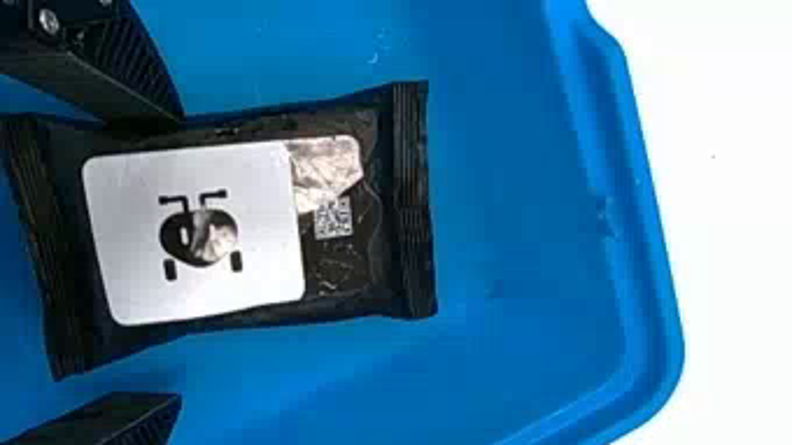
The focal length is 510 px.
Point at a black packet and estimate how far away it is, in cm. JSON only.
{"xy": [364, 234], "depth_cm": 18.9}
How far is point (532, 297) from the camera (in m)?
0.204
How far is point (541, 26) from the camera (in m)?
0.139
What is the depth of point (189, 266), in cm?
17.4
